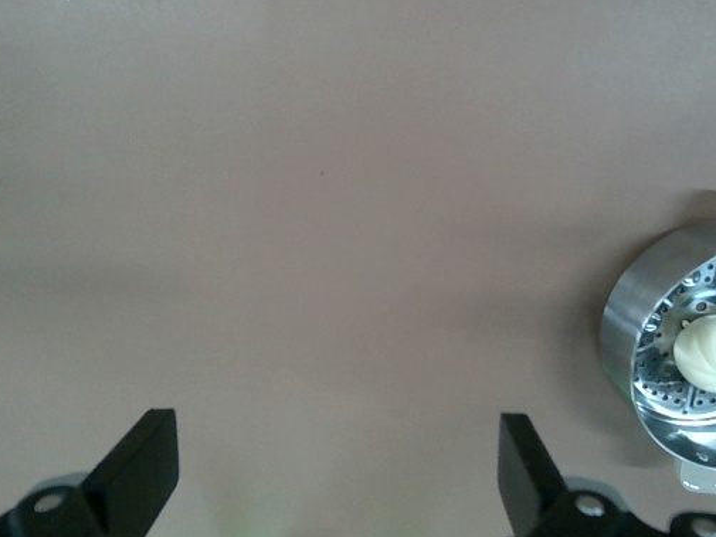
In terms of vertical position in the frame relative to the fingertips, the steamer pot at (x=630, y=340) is further up.
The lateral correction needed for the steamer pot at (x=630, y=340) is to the right.
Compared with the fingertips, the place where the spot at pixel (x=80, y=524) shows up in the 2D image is lower.
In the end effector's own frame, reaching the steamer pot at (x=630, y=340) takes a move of 24.8 cm right, 8.7 cm down and 33.6 cm forward.
